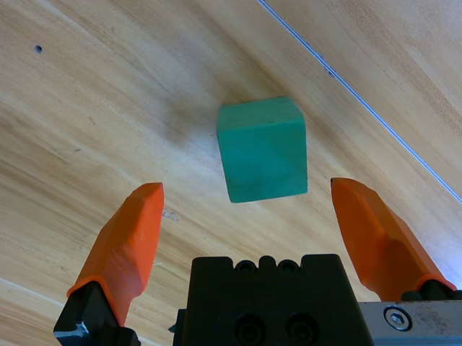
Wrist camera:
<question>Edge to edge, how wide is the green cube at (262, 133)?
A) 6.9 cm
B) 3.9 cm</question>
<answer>B</answer>
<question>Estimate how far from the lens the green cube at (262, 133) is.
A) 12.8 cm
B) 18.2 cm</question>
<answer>A</answer>
